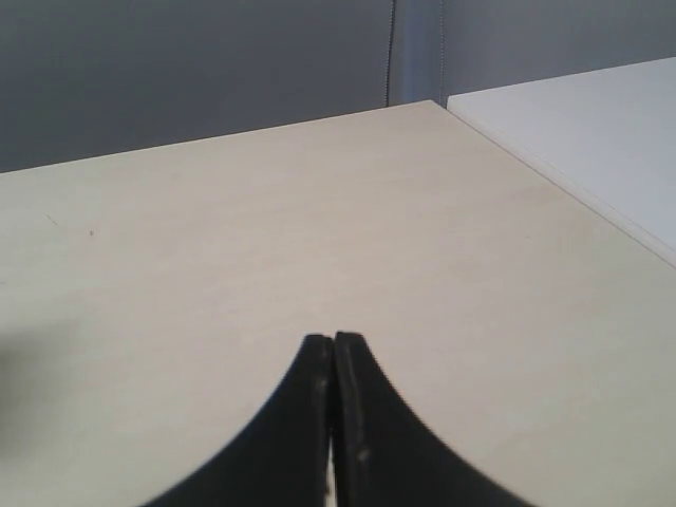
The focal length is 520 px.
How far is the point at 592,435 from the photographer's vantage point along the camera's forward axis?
0.958 ft

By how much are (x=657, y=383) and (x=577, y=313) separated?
0.068 m

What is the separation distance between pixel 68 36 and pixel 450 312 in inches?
26.55

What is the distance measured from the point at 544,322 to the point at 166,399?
0.257 m

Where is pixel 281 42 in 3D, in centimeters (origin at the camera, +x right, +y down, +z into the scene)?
(-9.1, -31.0, 86.5)

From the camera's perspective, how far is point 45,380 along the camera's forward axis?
347 mm

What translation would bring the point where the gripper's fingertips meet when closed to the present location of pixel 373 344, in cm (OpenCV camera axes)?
(2.6, 4.7, 23.6)

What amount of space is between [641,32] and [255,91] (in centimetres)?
62.5

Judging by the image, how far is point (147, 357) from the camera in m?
0.359

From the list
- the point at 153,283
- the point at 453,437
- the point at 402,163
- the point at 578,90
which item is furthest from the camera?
the point at 578,90

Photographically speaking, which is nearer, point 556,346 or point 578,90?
point 556,346

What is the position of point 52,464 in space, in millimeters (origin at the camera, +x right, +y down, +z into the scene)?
(-161, 132, 297)

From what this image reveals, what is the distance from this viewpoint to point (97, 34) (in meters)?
0.754

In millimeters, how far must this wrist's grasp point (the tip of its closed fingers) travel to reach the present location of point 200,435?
221

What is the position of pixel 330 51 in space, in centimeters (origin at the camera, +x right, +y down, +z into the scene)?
(-1.1, -31.1, 90.7)

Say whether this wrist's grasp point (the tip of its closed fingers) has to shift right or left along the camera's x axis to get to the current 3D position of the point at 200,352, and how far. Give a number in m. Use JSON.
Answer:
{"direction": "left", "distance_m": 0.093}

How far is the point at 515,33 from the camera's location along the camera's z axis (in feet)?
2.892

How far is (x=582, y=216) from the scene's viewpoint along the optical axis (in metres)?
0.469

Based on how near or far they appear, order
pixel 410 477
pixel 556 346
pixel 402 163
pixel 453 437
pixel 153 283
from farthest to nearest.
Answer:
pixel 402 163 → pixel 153 283 → pixel 556 346 → pixel 453 437 → pixel 410 477

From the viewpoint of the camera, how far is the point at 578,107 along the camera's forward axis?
25.64 inches

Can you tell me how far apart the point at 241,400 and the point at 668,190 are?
1.387 ft

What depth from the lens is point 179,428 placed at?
31.1 cm

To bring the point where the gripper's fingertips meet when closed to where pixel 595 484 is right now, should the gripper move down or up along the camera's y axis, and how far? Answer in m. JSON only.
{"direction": "down", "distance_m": 0.098}

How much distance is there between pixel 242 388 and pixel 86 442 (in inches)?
3.66

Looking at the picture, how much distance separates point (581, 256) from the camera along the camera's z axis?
1.387ft

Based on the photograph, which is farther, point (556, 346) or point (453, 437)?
point (556, 346)

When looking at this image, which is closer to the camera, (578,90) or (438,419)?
(438,419)
